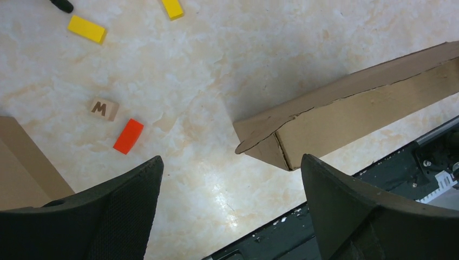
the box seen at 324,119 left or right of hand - right
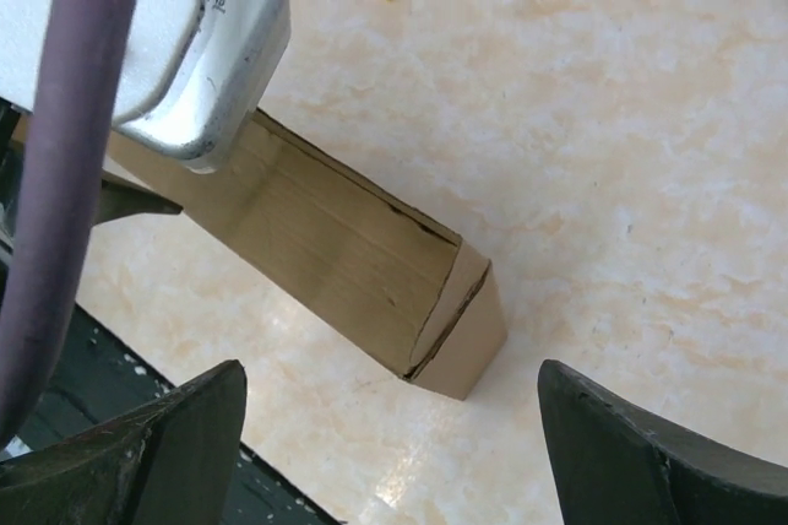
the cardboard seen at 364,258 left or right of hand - left
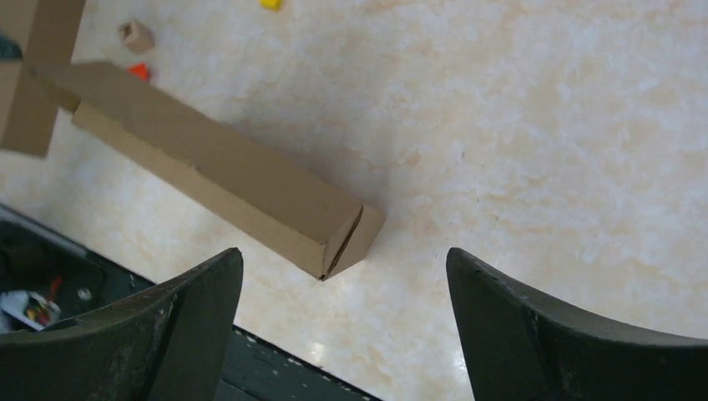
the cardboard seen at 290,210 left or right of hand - left
